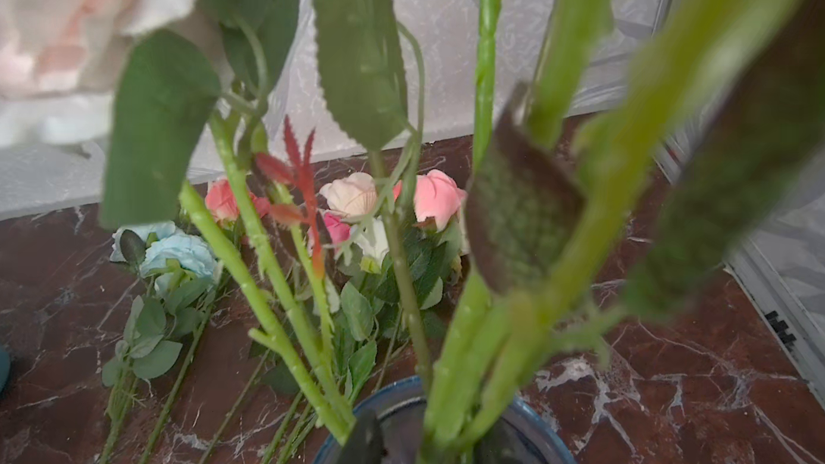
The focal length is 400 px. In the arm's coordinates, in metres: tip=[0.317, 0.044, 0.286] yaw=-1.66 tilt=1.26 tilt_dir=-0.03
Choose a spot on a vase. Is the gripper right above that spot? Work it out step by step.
Vase: pixel (399, 401)
Going straight down, the gripper lands: below the picture
Error right in the picture ≈ -0.018 m
Error up in the picture ≈ 0.028 m
Picture right, in the arm's axes = (cos(yaw), sin(yaw)) = (cos(-1.66), sin(-1.66)) = (-0.089, -0.996)
Picture up, in the arm's axes = (-sin(yaw), cos(yaw)) = (0.996, -0.089)
Move = error right × picture right + error up × picture up = -0.018 × (-0.089, -0.996) + 0.028 × (0.996, -0.089) = (0.029, 0.015) m
New position = tip + move = (0.317, 0.044) + (0.029, 0.015) = (0.346, 0.059) m
Length of the move = √(0.029² + 0.015²) = 0.033 m
Lined up (within 0.02 m)? 0.033 ≥ 0.02, so no
